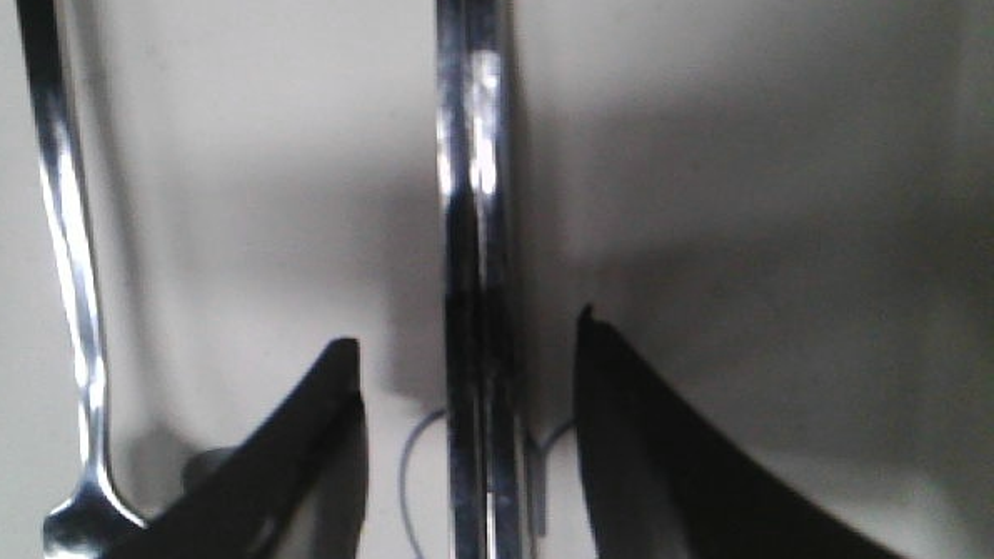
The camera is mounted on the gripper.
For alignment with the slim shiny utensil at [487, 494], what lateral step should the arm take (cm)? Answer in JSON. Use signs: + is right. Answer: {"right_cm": 0.2}
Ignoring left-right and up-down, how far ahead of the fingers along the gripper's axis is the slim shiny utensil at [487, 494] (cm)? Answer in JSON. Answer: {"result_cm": 0.9}
